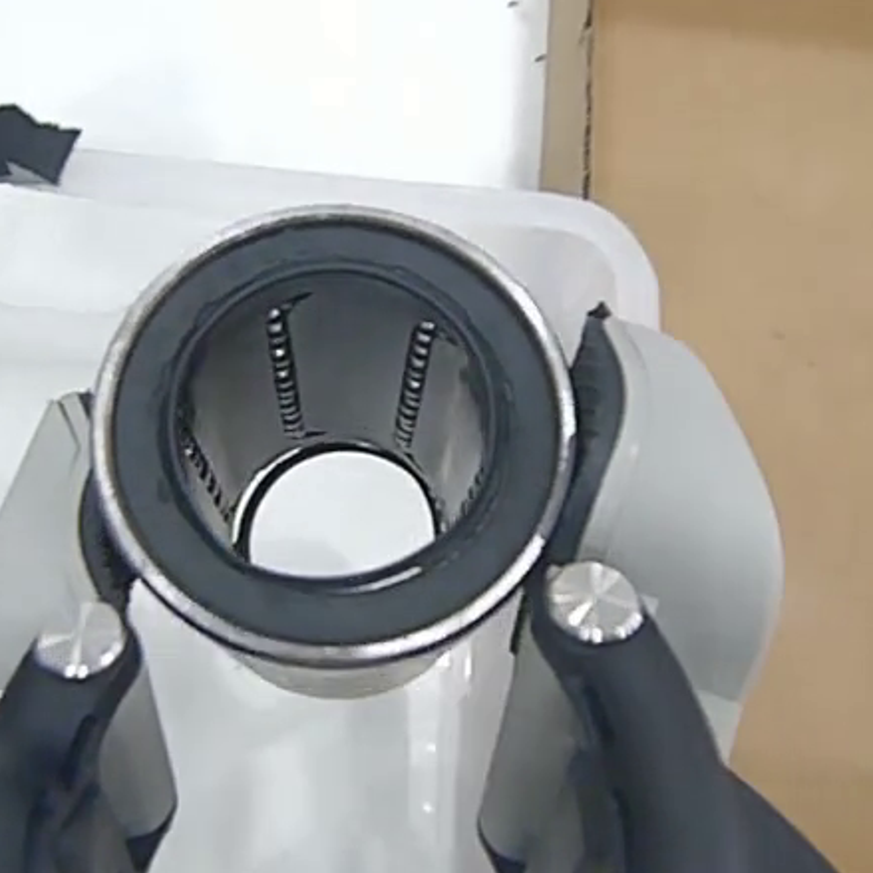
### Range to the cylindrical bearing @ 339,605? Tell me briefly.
Looks like 3.9 inches.

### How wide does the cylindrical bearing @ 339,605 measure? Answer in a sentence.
I'd put it at 2.1 inches.

